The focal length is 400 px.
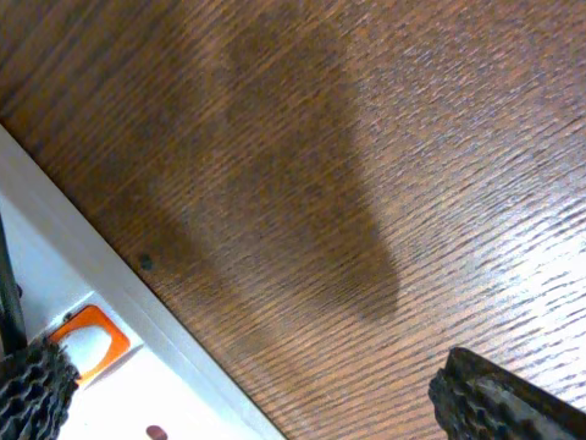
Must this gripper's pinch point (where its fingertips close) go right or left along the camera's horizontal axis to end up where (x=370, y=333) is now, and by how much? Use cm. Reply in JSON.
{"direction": "right", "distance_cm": 3.2}

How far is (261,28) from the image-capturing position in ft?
0.30

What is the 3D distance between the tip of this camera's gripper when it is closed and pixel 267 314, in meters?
0.03

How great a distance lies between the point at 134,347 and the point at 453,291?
8.7 centimetres

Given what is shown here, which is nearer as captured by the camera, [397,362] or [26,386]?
[26,386]

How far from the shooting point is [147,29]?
0.09 m

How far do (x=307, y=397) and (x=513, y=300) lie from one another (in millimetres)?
68

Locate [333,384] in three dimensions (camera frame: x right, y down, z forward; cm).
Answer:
(1.3, 5.2, 12.7)

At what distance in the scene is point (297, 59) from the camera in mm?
94

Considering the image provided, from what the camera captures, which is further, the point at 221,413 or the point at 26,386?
the point at 221,413

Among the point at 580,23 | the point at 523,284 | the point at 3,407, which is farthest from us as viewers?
the point at 523,284

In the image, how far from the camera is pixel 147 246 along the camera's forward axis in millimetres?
113

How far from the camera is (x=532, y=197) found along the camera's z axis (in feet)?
0.34

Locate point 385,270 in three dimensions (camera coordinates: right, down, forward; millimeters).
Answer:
(25, 14, 112)

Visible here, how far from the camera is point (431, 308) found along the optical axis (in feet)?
0.38

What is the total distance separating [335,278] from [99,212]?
2.77 inches

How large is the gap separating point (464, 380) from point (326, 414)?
0.06 meters

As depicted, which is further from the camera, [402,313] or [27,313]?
[402,313]

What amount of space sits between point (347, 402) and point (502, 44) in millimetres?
108

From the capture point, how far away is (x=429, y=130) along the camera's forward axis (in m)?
0.10

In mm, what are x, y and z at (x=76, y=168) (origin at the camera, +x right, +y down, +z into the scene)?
(-61, -15, 106)

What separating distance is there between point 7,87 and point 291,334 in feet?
0.35

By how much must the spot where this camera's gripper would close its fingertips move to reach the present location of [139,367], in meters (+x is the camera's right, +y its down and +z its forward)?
(-0.031, 0.004, 0.006)

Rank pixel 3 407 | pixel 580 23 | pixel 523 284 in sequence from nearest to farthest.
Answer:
pixel 3 407
pixel 580 23
pixel 523 284

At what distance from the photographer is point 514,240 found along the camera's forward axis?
10.7 cm

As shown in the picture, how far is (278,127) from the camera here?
10.0 cm

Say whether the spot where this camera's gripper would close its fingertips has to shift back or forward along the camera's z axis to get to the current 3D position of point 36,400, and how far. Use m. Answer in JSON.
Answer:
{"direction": "back", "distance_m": 0.017}
